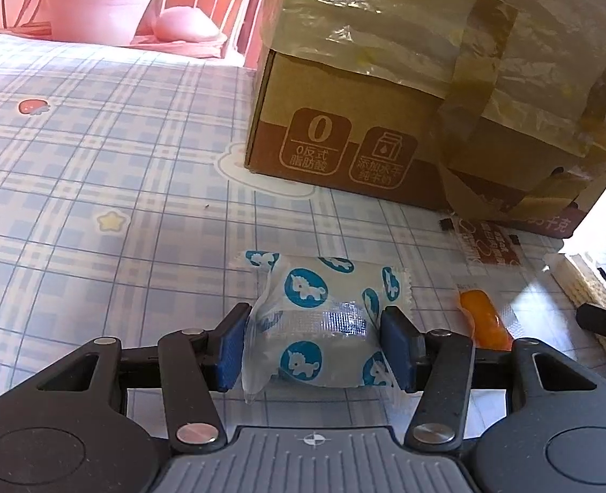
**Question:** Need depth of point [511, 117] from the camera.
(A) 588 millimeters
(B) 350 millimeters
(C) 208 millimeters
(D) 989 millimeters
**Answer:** (C) 208 millimeters

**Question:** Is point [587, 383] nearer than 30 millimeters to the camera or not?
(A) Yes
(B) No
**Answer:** (B) No

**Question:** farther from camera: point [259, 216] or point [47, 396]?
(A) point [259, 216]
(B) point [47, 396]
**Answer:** (A) point [259, 216]

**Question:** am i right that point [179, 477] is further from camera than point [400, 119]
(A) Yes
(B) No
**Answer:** (B) No

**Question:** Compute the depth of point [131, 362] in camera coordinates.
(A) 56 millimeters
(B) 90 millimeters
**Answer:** (B) 90 millimeters

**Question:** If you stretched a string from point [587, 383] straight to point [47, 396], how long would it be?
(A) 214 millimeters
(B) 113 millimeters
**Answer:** (B) 113 millimeters

